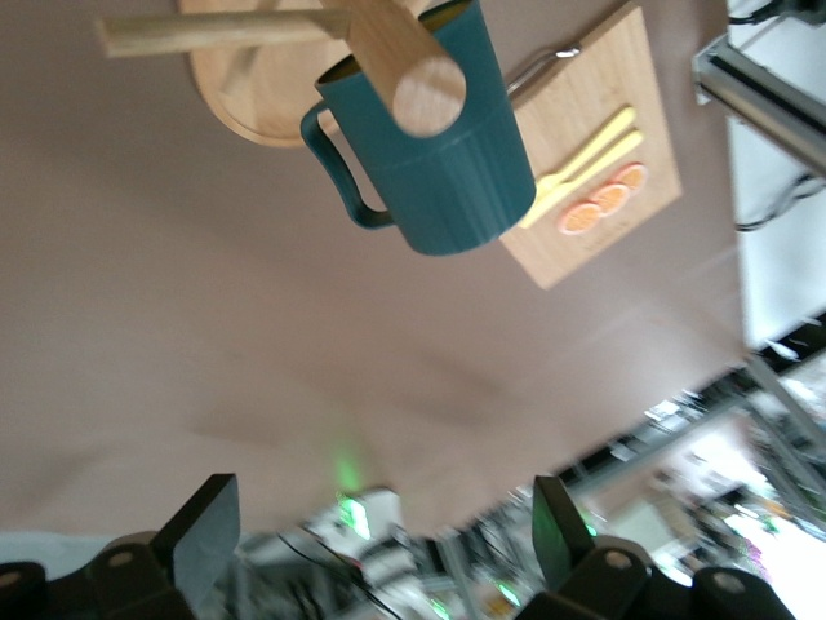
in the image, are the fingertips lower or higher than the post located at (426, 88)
Lower.

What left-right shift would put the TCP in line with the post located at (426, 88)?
Right 1.3 centimetres.

